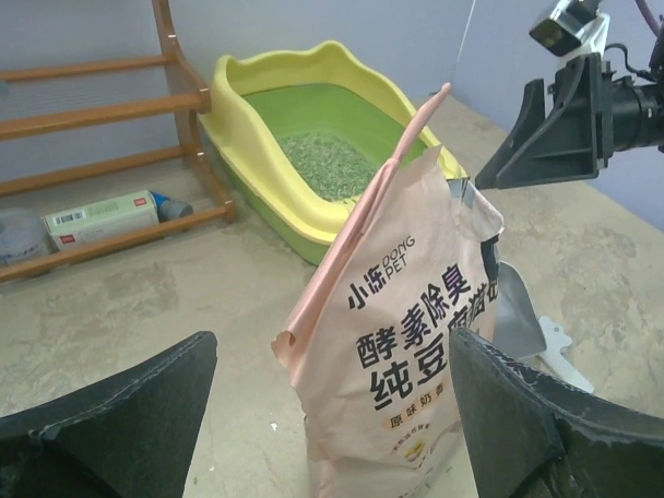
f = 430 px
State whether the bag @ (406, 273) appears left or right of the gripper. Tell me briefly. Right, no doubt.
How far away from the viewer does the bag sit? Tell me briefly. 0.248 metres or so.
